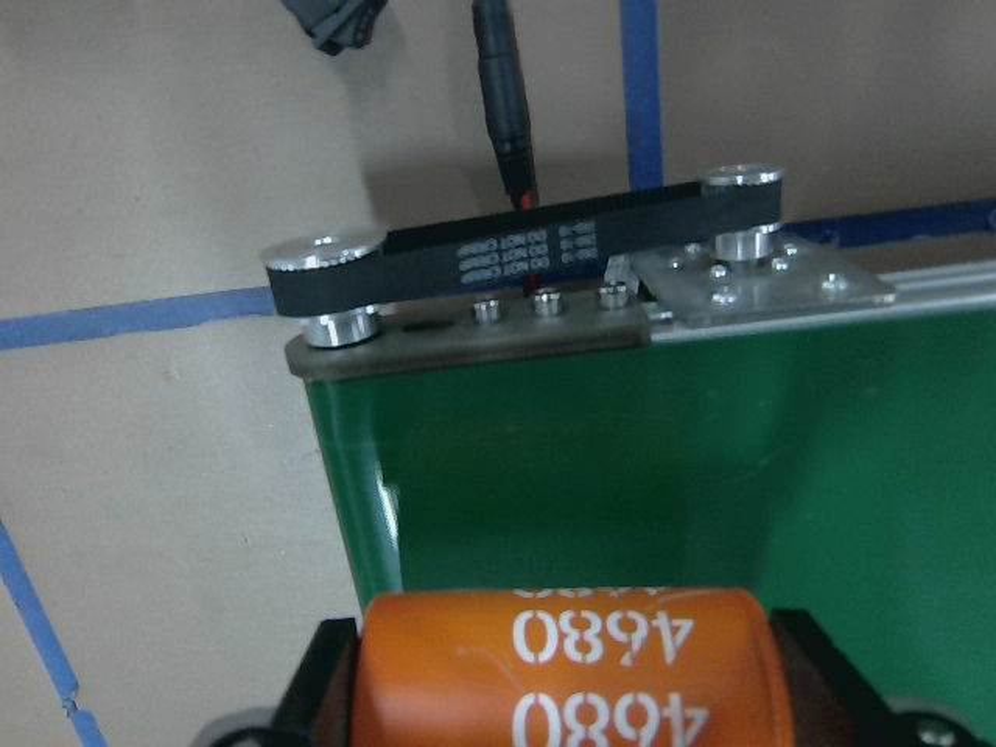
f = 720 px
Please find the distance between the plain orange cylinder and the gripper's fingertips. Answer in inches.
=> It's 1.3 inches.
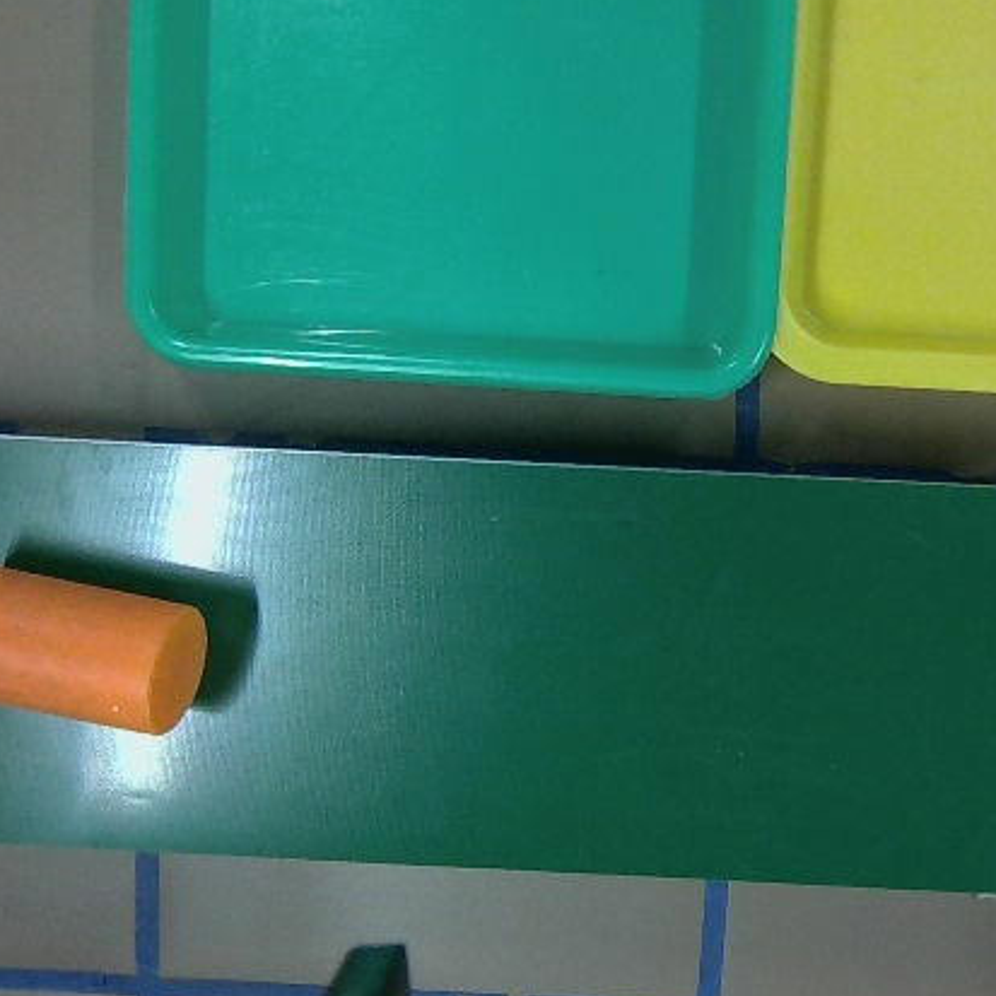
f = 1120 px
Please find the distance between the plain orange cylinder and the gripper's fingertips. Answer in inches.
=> It's 11.5 inches.
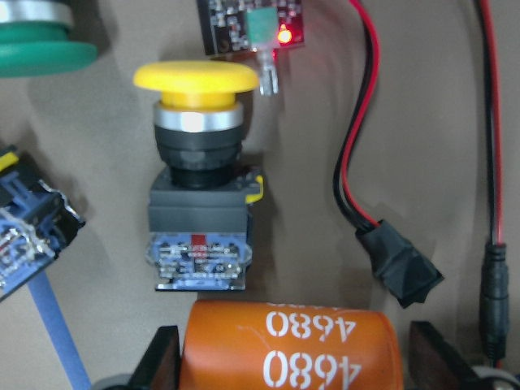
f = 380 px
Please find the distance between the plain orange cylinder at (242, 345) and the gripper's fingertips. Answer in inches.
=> It's 1.5 inches.
